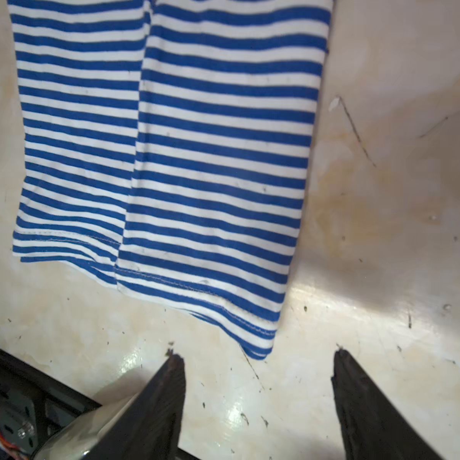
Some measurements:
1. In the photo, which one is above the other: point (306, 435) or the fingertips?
the fingertips
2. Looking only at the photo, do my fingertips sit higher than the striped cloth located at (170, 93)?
no
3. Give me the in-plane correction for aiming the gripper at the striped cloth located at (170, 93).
left by 50 mm; up by 84 mm
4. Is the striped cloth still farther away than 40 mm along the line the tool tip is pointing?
yes
